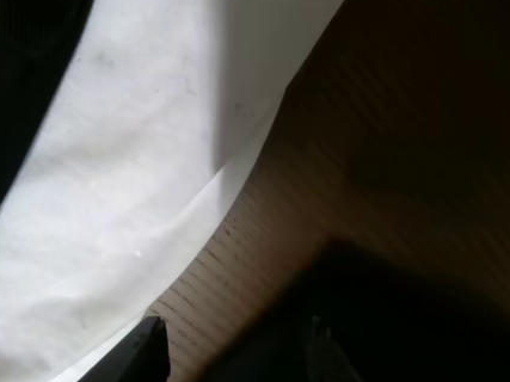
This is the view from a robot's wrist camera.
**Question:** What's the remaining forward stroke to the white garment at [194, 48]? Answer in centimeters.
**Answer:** 4.6cm from the fingertips.

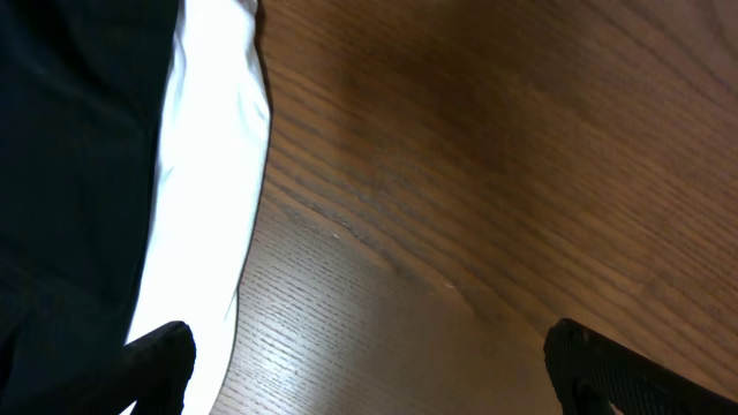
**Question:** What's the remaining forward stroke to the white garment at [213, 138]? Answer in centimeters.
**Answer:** 14.4cm from the fingertips.

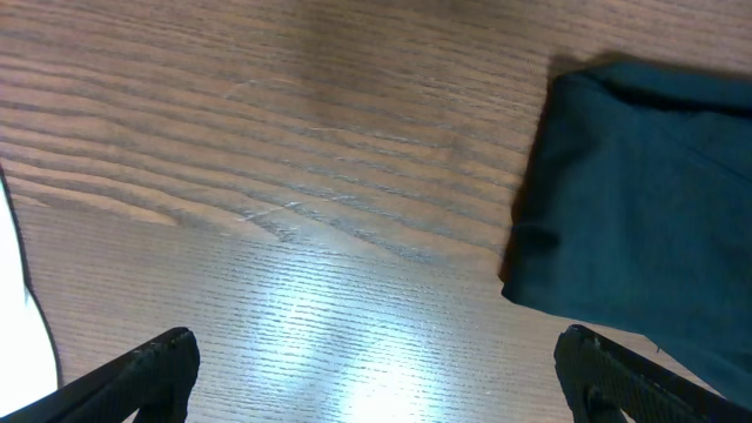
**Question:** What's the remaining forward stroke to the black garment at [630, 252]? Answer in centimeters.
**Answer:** 13.0cm from the fingertips.

